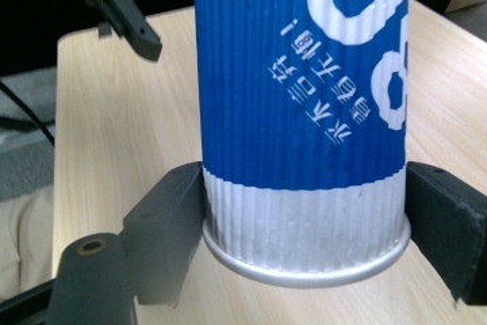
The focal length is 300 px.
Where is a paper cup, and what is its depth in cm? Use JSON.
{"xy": [302, 58], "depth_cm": 6.2}
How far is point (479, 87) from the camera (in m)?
0.38
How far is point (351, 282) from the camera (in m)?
0.07
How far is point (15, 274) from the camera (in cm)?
31.1
